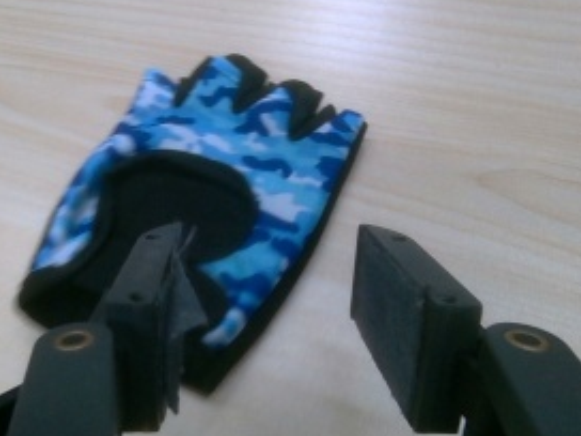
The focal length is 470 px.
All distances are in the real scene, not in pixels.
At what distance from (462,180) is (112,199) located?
0.119 metres

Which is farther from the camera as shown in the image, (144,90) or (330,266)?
(144,90)

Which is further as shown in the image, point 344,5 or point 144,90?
point 344,5

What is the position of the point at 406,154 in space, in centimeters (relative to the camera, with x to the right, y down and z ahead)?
(4.1, -2.3, 17.5)

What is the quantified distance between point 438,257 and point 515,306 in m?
0.025

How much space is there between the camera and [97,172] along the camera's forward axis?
0.490 feet

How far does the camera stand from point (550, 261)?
0.510 feet

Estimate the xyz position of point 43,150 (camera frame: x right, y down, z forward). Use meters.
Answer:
(-0.099, -0.027, 0.175)

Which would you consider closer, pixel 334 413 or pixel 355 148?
pixel 334 413

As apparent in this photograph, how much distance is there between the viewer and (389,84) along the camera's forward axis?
0.627 ft

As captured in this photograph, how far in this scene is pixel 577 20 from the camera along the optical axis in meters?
0.208

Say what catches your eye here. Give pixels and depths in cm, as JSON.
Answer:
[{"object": "blue camouflage fingerless fabric glove", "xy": [203, 201], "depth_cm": 15.2}]

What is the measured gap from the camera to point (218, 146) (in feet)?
0.535

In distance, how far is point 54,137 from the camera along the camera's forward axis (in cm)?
17.8

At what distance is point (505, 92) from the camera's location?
0.189 m

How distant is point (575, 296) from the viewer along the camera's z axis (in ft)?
0.493

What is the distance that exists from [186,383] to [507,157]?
13.3 centimetres

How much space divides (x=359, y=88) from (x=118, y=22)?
11.7cm
